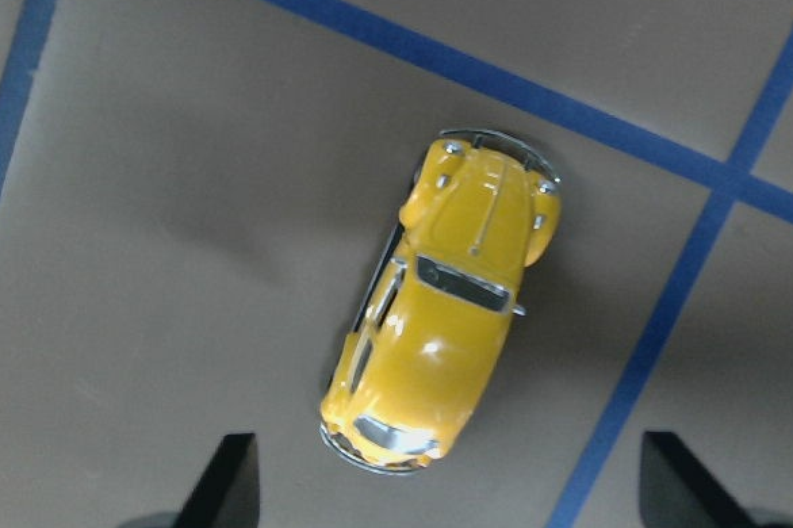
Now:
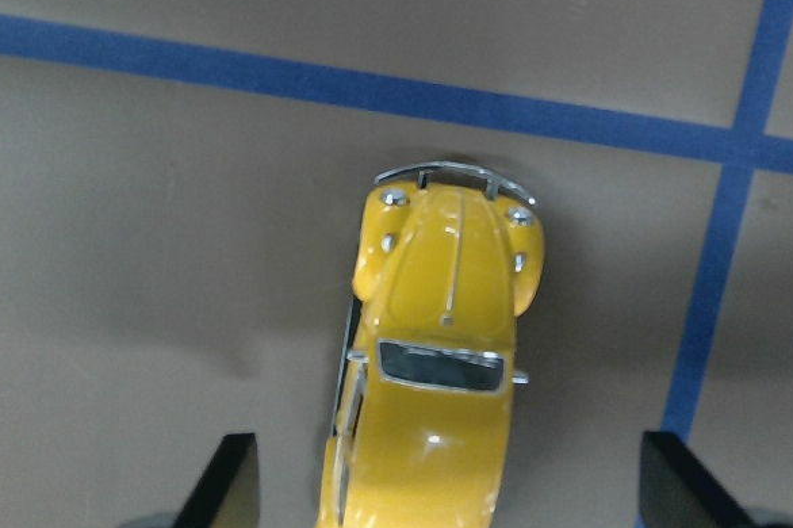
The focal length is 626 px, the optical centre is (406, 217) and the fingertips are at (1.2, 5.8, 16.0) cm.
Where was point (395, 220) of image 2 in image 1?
[451, 166]
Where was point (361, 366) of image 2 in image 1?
[400, 270]
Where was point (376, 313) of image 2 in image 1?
[419, 235]
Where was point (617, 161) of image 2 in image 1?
[629, 167]
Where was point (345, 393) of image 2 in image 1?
[378, 292]
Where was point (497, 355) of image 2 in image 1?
[504, 289]
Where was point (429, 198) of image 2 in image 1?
[479, 157]
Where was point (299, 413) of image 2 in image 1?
[329, 310]
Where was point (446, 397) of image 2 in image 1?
[461, 306]
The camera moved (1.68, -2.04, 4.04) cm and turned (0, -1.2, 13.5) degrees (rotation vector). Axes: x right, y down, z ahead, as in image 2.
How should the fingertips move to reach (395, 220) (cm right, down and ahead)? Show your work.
In image 1: (451, 166)
Lens distortion: small
Corrected for the turn = (451, 166) rotated by (0, 1.2, -13.5) degrees = (451, 155)
Parallax in y = 155 - 220 = -65 px
Pixels from centre = 155 - 217 = -62 px
Depth = (focal length × move down - pixels from centre × move ahead) / parallax = (626 × (-2.04) - (-62) × 4.04) / (-65) = (-1277.04 - (-250.48)) / (-65) = -1026.56 / (-65) = 15.8 cm
Right of the camera = (x - centre x) × depth / focal length = (395 - 406) × 15.8 / 626 = -0.3 cm
Down from the camera = (y - centre y) × depth / focal length = (220 - 217) × 15.8 / 626 = 0.1 cm
From the fingertips = (right, down, depth) - fingertips = (-0.3, 0.1, 15.8) - (1.2, 5.8, 16.0) = (-1.5, -5.7, -0.2) cm
Between the fingers? no
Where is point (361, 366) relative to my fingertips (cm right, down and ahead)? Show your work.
In image 1: (400, 270)
Lens distortion: small
Corrected for the turn = (400, 270) rotated by (0, 1.2, -13.5) degrees = (426, 268)
Parallax in y = 268 - 366 = -98 px
Pixels from centre = 268 - 217 = 51 px
Depth = (focal length × move down - pixels from centre × move ahead) / parallax = (626 × (-2.04) - 51 × 4.04) / (-98) = (-1277.04 - 206.04) / (-98) = -1483.08 / (-98) = 15.1 cm
Right of the camera = (x - centre x) × depth / focal length = (361 - 406) × 15.1 / 626 = -1.1 cm
Down from the camera = (y - centre y) × depth / focal length = (366 - 217) × 15.1 / 626 = 3.6 cm
From the fingertips = (right, down, depth) - fingertips = (-1.1, 3.6, 15.1) - (1.2, 5.8, 16.0) = (-2.3, -2.2, -0.9) cm
Between the fingers? no
